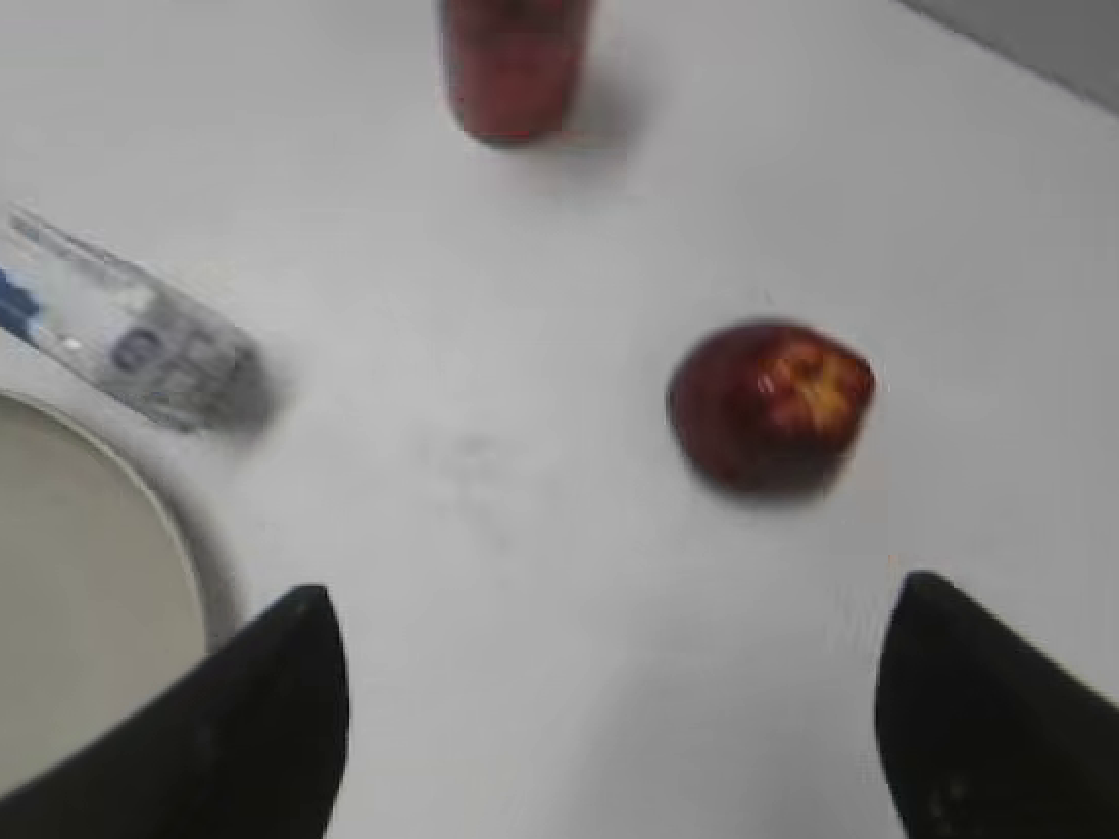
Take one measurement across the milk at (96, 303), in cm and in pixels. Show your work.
Physical span ≈ 3.8 cm
Edge pixels: (63, 361), (123, 259)
Span in the image = √((123 - 63)² + (361 - 259)²) = 118 px
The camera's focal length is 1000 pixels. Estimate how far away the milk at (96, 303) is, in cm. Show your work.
Depth = focal length · physical span / span in the image = 1000 · 3.8 / 118 = 32.2 cm
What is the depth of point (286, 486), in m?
0.39
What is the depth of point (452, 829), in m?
0.38
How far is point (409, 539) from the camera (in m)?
0.39
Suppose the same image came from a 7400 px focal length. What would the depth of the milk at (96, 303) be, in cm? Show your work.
Depth = focal length · physical span / span in the image = 7400 · 3.8 / 118 = 238.3 cm
